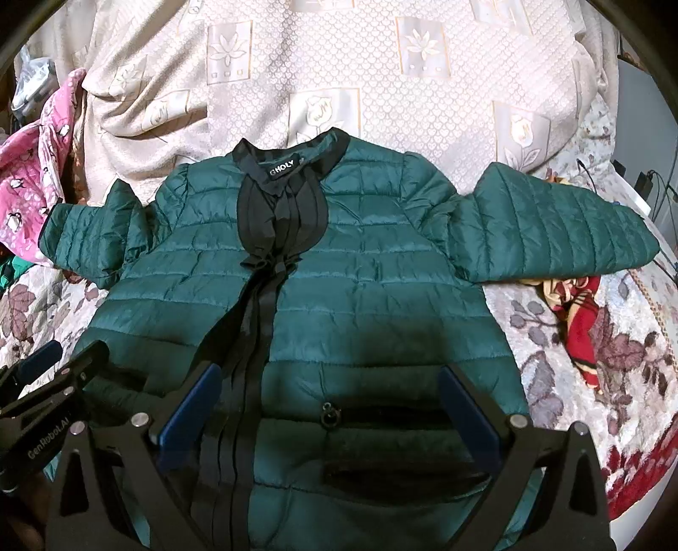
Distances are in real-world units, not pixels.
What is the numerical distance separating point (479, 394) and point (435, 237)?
0.226m

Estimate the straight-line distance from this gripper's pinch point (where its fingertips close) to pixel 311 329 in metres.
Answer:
0.074

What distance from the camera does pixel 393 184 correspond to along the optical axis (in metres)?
0.323

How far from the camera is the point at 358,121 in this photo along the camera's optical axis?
335 millimetres

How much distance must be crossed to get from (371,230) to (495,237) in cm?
14.8

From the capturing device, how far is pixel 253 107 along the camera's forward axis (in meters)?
0.324

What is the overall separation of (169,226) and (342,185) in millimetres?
265

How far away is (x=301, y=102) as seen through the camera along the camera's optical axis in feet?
1.099

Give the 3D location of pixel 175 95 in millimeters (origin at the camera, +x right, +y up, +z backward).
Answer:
(-281, 358, -315)

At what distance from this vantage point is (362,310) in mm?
214

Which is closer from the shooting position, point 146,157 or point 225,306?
point 225,306

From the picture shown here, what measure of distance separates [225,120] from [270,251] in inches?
10.38

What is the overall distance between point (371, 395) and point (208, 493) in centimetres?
13.1

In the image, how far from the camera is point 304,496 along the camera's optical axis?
117 mm

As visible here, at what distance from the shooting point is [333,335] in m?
0.196

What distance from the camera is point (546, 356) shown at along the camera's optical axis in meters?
0.189

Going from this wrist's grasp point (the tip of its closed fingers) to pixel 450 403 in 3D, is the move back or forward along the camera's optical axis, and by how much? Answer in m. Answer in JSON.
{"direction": "back", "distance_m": 0.040}

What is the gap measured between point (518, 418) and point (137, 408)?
0.784 ft

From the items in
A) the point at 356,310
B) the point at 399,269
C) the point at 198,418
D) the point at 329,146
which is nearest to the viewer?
the point at 198,418

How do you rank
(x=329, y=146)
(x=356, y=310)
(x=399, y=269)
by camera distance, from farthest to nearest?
(x=329, y=146) → (x=399, y=269) → (x=356, y=310)

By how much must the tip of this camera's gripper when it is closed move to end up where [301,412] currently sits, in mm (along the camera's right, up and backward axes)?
(-18, -43, -27)

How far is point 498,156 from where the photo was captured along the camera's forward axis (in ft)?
0.977

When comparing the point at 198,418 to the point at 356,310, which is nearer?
the point at 198,418

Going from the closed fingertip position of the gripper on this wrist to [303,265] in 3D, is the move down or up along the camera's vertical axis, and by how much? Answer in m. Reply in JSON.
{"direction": "up", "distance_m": 0.061}

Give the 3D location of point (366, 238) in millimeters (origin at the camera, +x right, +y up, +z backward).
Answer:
(45, 60, -299)

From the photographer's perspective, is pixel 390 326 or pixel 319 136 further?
pixel 319 136

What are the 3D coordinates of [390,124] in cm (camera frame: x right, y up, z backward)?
(9.4, 25.1, -32.9)
